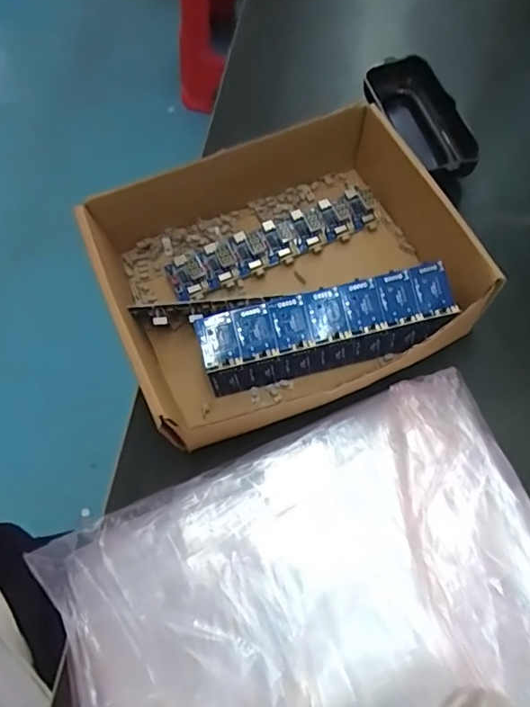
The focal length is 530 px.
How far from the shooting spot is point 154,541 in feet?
0.931

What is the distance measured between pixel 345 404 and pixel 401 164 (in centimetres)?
16.3

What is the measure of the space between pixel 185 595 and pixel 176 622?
1.3 centimetres

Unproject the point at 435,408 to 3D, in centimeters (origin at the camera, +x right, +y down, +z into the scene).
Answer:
(9.5, 3.1, 29.2)

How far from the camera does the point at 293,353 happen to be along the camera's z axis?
30.0 centimetres

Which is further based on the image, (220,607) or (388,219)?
(388,219)

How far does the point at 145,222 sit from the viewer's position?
1.184ft

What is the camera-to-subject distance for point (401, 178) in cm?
35.3

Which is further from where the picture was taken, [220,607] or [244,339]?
[244,339]

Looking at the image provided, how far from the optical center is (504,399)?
30.7cm

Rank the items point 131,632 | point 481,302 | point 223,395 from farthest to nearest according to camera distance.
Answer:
point 223,395, point 481,302, point 131,632

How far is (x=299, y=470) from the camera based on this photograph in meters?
0.294

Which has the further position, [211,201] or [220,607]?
[211,201]

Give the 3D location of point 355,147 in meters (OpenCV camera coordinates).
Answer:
(0.063, -0.141, 0.374)

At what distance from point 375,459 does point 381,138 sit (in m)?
0.213

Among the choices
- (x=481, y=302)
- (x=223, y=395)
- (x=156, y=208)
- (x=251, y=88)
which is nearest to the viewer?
(x=481, y=302)

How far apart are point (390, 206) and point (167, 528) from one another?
0.253 m

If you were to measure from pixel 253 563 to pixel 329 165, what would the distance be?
26.9 centimetres

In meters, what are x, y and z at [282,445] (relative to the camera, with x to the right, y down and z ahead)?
(0.010, 0.053, 0.300)

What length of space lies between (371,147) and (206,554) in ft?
0.930

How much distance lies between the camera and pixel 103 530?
0.942 feet

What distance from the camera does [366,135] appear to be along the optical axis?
14.40 inches

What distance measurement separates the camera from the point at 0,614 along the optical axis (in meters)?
0.372
